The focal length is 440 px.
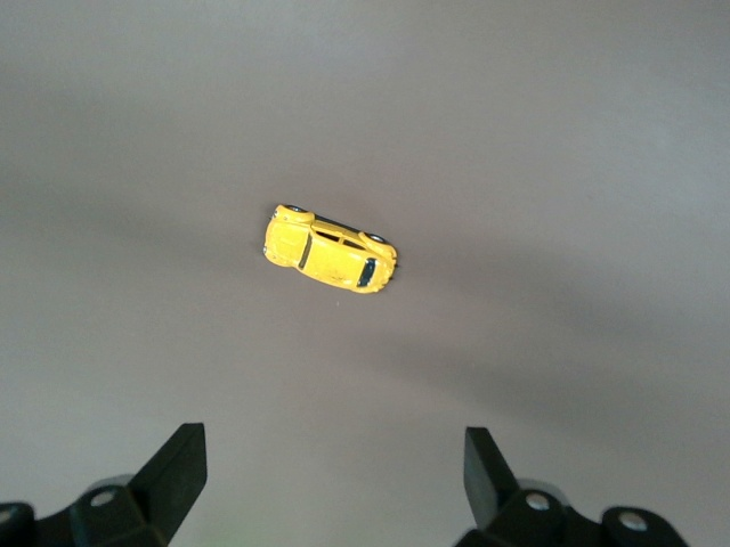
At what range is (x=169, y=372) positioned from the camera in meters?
0.42

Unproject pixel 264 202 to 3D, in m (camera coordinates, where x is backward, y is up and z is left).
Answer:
(-0.364, 0.060, 0.086)

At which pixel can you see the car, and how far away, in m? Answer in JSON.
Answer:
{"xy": [331, 248], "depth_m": 0.340}

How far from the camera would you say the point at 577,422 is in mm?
406

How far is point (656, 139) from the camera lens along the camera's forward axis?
1.061ft

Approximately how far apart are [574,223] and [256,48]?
0.914 ft

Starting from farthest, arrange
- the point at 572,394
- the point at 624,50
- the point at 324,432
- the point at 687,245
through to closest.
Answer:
1. the point at 324,432
2. the point at 572,394
3. the point at 687,245
4. the point at 624,50

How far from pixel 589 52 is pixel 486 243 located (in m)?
0.15

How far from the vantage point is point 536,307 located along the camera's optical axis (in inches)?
14.70

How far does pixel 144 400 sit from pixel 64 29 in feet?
1.08

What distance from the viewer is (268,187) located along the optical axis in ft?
1.18

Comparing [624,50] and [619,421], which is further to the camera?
[619,421]

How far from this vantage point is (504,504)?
109 mm

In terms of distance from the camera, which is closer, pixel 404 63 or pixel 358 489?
pixel 404 63

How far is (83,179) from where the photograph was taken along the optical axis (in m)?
0.37

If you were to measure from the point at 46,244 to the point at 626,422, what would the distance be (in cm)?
55.1

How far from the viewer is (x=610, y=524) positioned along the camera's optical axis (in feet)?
0.31

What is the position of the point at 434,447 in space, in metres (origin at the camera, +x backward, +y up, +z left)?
(-0.428, -0.167, -0.064)
